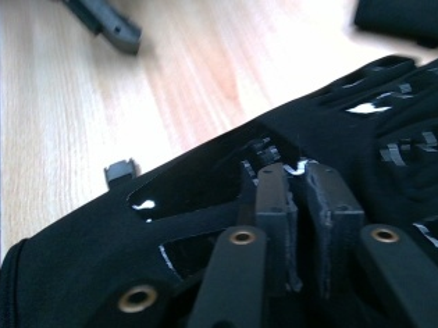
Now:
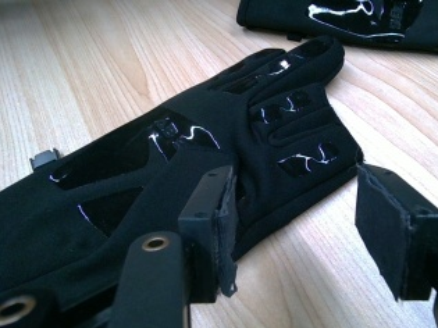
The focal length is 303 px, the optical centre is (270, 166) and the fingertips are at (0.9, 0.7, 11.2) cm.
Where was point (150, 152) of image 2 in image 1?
[243, 181]
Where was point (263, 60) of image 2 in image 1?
[391, 73]
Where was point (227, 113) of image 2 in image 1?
[346, 143]
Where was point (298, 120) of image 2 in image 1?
out of view
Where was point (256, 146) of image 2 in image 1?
[387, 197]
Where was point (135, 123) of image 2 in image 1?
[225, 139]
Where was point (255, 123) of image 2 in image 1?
[384, 162]
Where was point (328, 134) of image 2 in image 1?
out of view
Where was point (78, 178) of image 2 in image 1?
[159, 207]
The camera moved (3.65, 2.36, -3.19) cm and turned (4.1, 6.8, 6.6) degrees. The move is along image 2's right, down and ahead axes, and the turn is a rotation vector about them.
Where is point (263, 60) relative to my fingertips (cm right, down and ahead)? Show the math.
Same point in image 1: (391, 73)
Lens distortion: small
Corrected for the turn = (391, 73) rotated by (-4.1, -6.8, -6.6) degrees = (340, 89)
Disparity in x = 340 − 263 = 77 px
Pixels from centre = 340 − 270 = 70 px
Depth = (focal length × move right − pixels from centre × move ahead) ÷ disparity = (303 × 3.65 − 70 × (-3.19)) ÷ 77 = (1105.95 − (-223.3)) ÷ 77 = 1329.25 ÷ 77 = 17.3 cm
Right of the camera = (x − centre x) × depth ÷ focal length = (263 − 270) × 17.3 ÷ 303 = -0.4 cm
Down from the camera = (y − centre y) × depth ÷ focal length = (60 − 166) × 17.3 ÷ 303 = -6.1 cm
Offset = (right, down, depth) − fingertips = (-0.4, -6.1, 17.3) − (0.9, 0.7, 11.2) = (-1.3, -6.8, 6.1) cm
If I closed now, would that point be between the fingertips? no
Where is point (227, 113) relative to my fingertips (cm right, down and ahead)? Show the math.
Same point in image 1: (346, 143)
Lens distortion: small
Corrected for the turn = (346, 143) rotated by (-4.1, -6.8, -6.6) degrees = (307, 159)
Disparity in x = 307 − 227 = 80 px
Pixels from centre = 307 − 270 = 37 px
Depth = (focal length × move right − pixels from centre × move ahead) ÷ disparity = (303 × 3.65 − 37 × (-3.19)) ÷ 80 = (1105.95 − (-118.03)) ÷ 80 = 1223.98 ÷ 80 = 15.3 cm
Right of the camera = (x − centre x) × depth ÷ focal length = (227 − 270) × 15.3 ÷ 303 = -2.2 cm
Down from the camera = (y − centre y) × depth ÷ focal length = (113 − 166) × 15.3 ÷ 303 = -2.7 cm
Offset = (right, down, depth) − fingertips = (-2.2, -2.7, 15.3) − (0.9, 0.7, 11.2) = (-3.1, -3.4, 4.1) cm
If I closed now, would that point be between the fingertips? no
